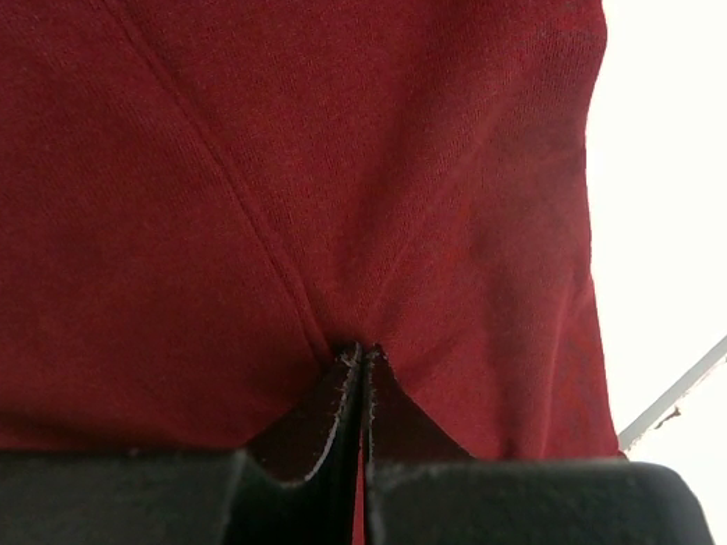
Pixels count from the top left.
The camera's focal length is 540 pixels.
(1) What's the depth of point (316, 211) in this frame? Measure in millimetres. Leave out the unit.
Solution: 120
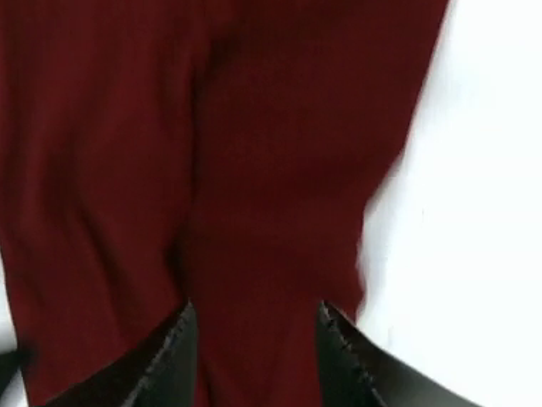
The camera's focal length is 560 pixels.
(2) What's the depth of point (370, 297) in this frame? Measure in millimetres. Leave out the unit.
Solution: 283
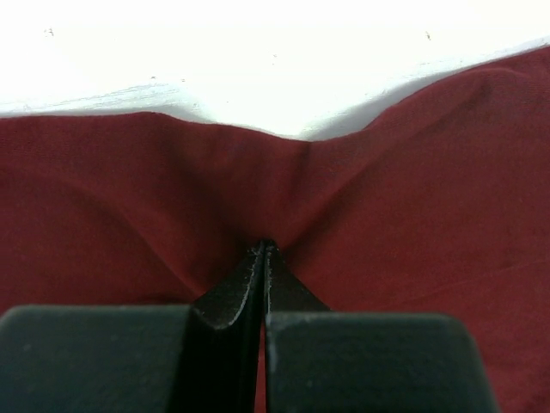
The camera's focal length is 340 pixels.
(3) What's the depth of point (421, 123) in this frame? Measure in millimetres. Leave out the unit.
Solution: 133
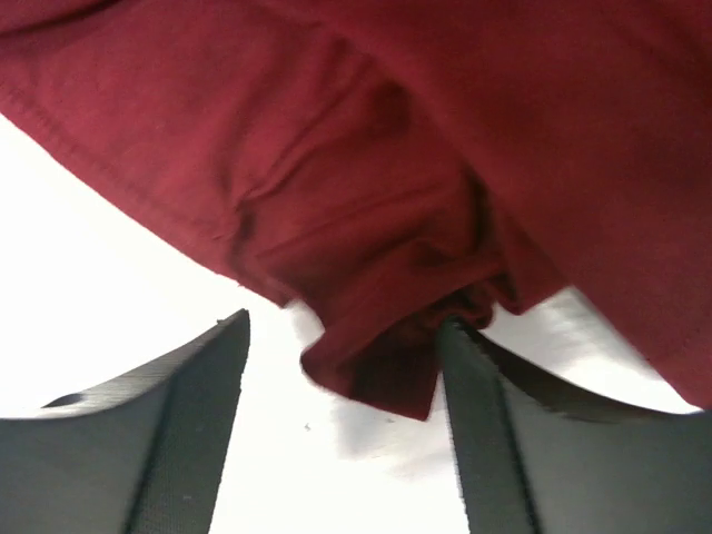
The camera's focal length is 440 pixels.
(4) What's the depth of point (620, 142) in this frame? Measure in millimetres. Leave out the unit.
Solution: 134
